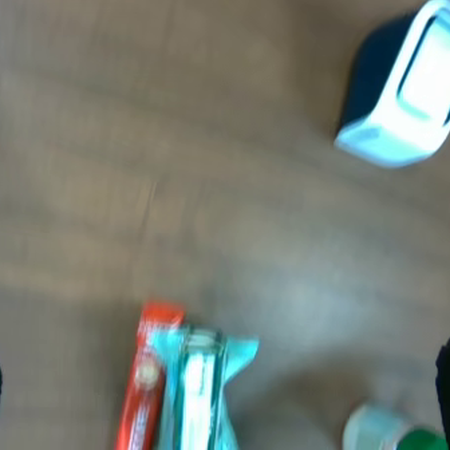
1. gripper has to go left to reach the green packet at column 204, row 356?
yes
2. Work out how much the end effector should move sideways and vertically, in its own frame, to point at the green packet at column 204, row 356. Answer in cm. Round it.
left by 1 centimeter, then down by 13 centimeters
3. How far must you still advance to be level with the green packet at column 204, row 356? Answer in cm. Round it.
13 centimeters
